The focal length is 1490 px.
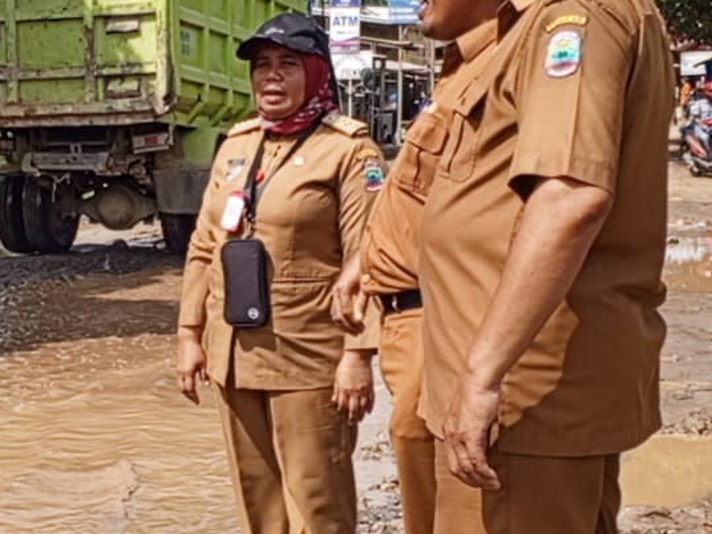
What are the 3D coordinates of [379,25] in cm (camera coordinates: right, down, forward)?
(54, -583, 3616)

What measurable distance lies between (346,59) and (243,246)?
88.2 feet

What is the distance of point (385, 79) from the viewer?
35.4 m

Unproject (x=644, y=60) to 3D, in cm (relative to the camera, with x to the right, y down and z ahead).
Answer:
(43, -31, 229)

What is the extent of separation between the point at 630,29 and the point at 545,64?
0.47 feet

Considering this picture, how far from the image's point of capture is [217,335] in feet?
12.4

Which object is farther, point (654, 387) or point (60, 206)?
point (60, 206)

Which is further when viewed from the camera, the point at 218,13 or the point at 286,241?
the point at 218,13

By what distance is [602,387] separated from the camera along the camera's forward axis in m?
2.29

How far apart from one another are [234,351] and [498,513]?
1.51 metres

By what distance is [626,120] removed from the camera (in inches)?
90.3

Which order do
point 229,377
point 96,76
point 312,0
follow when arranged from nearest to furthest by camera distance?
point 229,377 → point 96,76 → point 312,0

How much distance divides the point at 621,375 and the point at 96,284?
980 centimetres

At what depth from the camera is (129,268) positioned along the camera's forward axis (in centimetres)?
1277

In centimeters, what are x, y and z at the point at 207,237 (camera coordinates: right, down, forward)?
(-39, -8, 391)

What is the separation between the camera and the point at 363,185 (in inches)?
149

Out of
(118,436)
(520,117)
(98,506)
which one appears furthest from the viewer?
(118,436)

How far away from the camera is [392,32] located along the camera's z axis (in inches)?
1469

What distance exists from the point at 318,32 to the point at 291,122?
242mm

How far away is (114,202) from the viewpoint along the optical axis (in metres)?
12.9

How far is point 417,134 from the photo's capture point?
2.94 meters

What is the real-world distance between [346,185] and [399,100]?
30171mm
